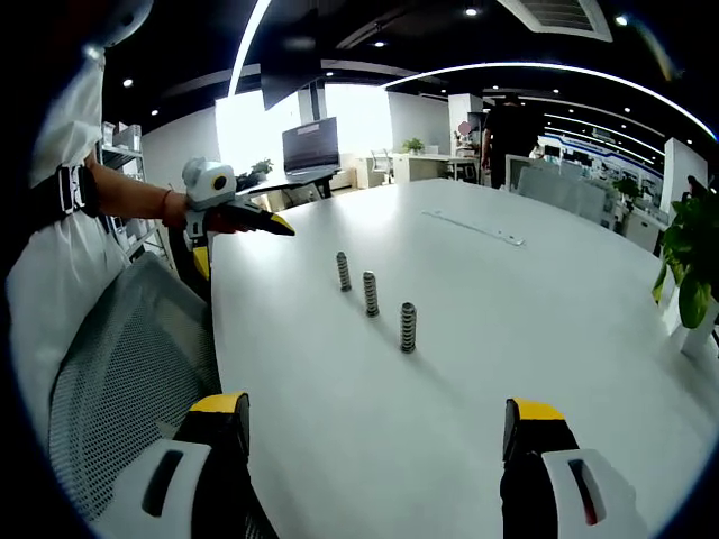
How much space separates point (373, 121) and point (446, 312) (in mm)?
5250

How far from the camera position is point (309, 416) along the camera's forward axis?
0.188m

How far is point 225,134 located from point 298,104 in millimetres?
1417

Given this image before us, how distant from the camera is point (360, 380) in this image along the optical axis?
0.221 m

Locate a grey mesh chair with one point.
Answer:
[125, 361]

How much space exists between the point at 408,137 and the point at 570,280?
557.6cm

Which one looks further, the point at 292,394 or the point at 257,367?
the point at 257,367

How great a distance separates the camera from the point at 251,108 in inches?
112.89

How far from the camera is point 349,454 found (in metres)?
0.157

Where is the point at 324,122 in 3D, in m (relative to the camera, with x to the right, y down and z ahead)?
(-0.200, -0.714, 0.844)

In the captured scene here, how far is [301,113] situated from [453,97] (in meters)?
3.718

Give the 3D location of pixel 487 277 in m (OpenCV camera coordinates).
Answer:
(0.187, -0.015, 0.350)

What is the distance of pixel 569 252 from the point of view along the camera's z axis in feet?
1.362

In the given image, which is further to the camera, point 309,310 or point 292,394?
point 309,310

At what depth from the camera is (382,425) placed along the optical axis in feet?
0.585

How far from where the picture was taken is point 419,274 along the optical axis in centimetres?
37.3

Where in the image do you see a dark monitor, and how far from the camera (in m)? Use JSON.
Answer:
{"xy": [309, 140], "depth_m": 0.915}

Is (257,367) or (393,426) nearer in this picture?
(393,426)

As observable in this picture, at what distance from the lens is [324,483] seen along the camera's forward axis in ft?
0.443
